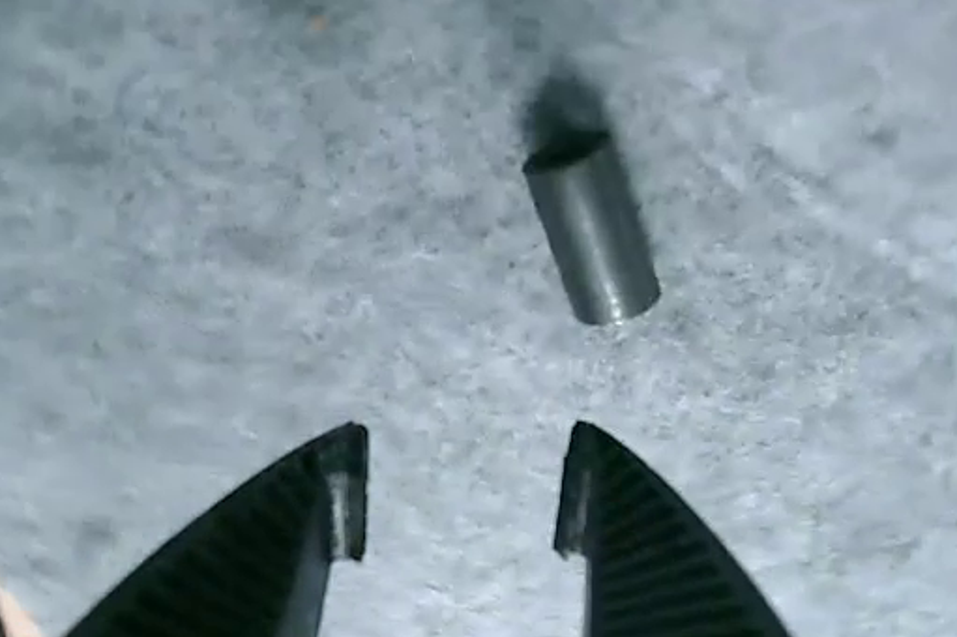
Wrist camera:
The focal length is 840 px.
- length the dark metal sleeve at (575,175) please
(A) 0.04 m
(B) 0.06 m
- A
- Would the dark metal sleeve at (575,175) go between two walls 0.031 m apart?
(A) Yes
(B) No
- A
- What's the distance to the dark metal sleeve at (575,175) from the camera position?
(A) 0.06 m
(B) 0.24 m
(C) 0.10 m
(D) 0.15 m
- D
